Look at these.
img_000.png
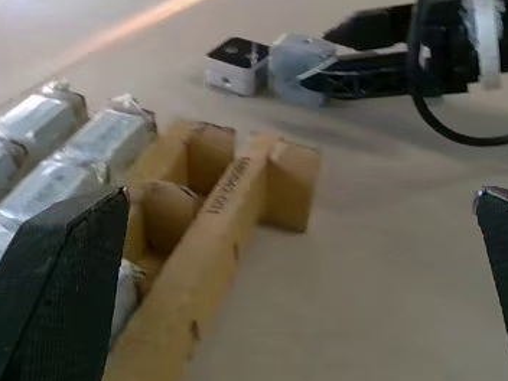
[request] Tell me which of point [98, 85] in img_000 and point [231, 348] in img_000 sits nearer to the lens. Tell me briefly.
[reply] That's point [231, 348] in img_000.
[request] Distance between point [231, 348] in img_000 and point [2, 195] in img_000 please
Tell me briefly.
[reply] roughly 12.6 centimeters
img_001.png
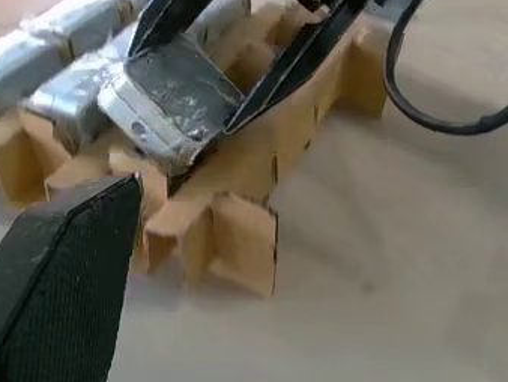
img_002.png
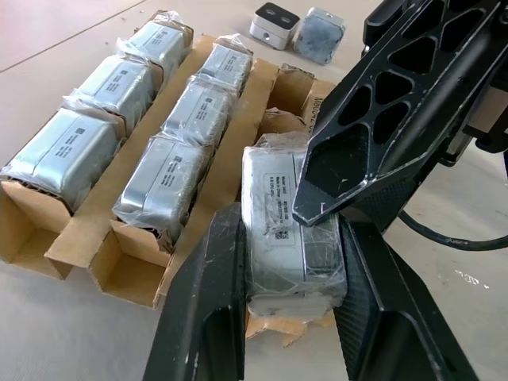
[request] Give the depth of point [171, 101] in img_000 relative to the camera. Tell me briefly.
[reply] Looks like 38.0 centimeters.
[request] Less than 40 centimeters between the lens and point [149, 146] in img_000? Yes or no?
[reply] yes
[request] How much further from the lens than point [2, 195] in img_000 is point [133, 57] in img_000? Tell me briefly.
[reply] It's 16.7 centimeters deeper.
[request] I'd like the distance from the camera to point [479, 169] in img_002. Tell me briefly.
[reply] 28.5 centimeters from the camera.
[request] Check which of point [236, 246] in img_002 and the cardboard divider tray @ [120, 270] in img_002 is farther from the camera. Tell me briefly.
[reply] Farther: the cardboard divider tray @ [120, 270] in img_002
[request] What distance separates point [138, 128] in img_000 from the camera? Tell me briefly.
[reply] It's roughly 28.1 centimeters from the lens.
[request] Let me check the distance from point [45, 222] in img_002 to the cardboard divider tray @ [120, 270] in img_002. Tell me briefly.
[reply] Close to 4.0 centimeters.
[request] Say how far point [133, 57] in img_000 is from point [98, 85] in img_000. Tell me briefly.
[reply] roughly 4.6 centimeters
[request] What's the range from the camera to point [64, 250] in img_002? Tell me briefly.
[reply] The depth is 11.7 centimeters.
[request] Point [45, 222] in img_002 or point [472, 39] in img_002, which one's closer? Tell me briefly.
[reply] Closer: point [472, 39] in img_002
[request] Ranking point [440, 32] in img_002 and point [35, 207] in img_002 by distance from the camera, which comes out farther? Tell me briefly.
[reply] It would be point [35, 207] in img_002.
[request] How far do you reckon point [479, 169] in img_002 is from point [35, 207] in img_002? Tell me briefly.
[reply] I get 33.8 centimeters.
